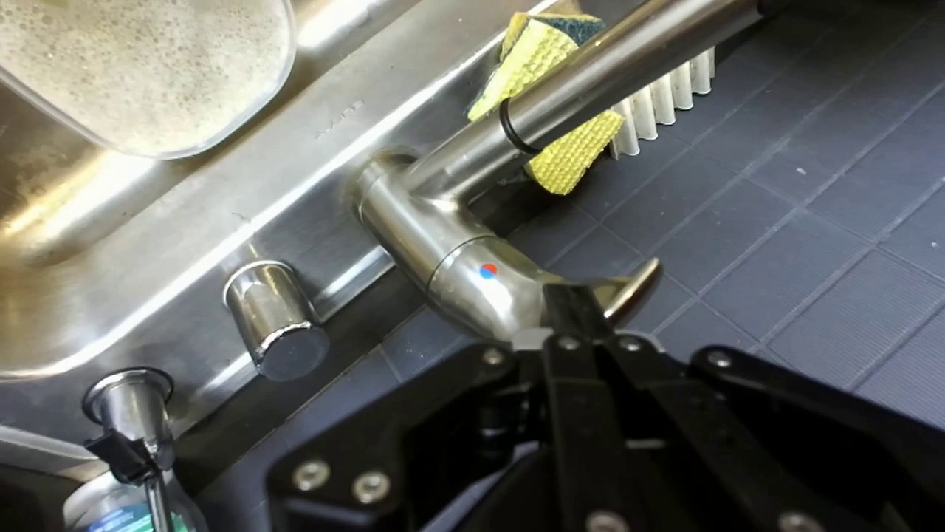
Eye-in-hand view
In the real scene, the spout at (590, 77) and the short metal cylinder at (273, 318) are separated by 21 cm, point to point.
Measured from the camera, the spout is 22 cm away.
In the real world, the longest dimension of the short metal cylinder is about 8 cm.
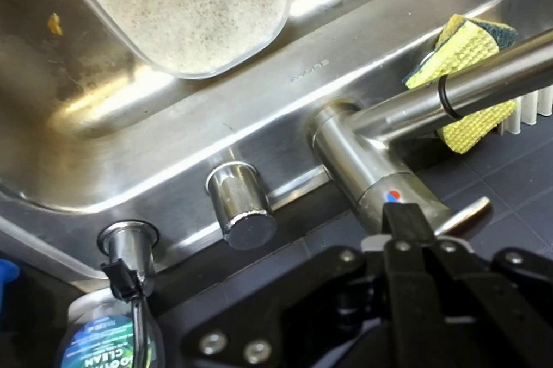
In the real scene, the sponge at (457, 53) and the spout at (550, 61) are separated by 11 cm, point to point.
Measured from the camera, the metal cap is 31 cm away.
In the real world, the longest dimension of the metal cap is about 8 cm.
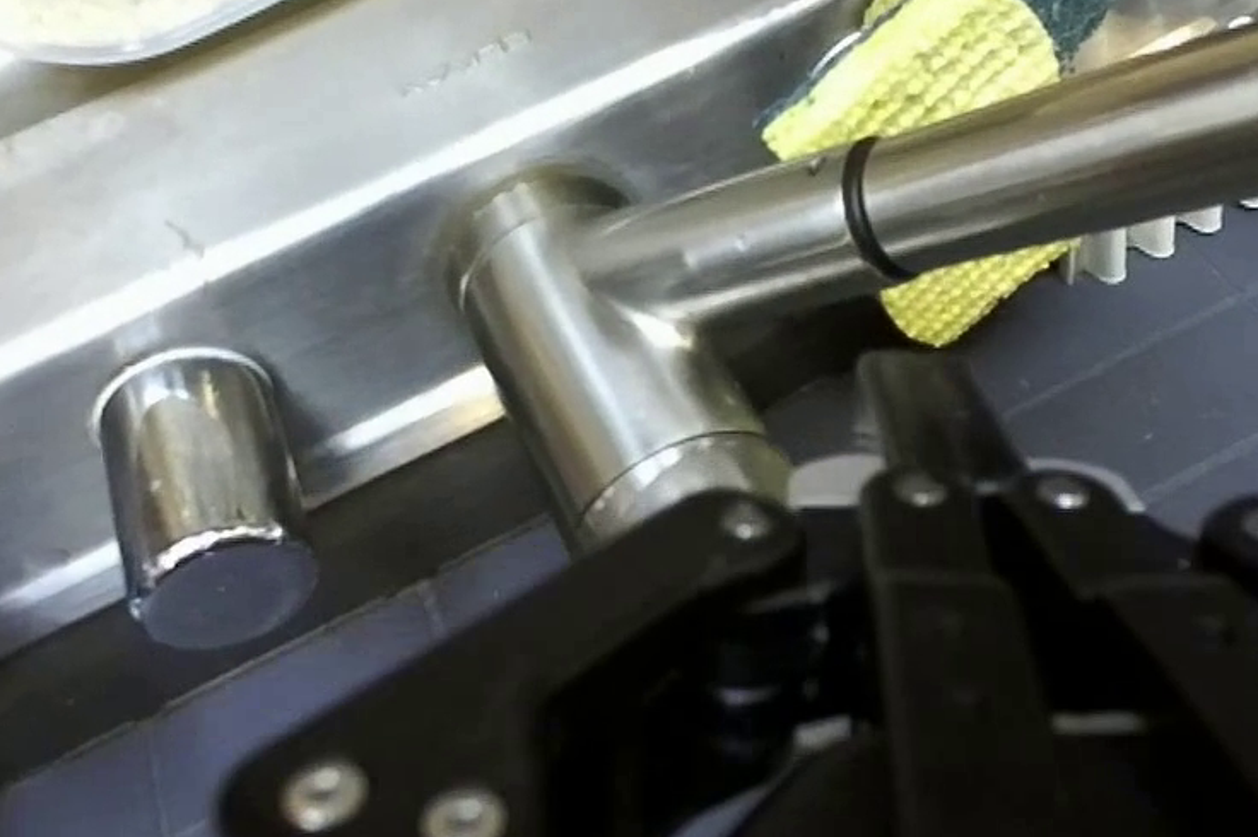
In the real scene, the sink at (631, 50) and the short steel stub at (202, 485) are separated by 15 cm, point to point.
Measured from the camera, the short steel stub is 29 cm away.
